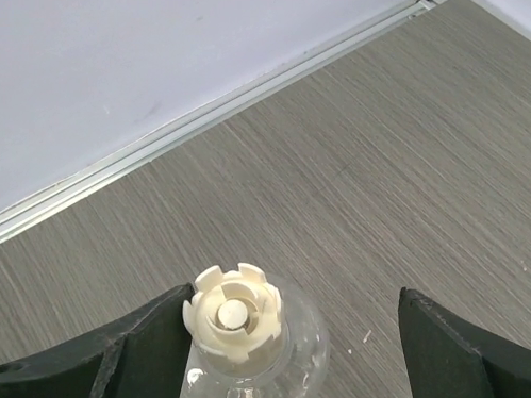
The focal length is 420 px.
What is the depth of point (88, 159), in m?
0.412
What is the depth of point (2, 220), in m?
0.365
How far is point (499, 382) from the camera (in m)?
0.074
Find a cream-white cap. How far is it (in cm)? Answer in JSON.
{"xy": [233, 312], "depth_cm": 12.0}
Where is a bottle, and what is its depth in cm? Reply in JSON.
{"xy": [260, 353], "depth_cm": 12.4}
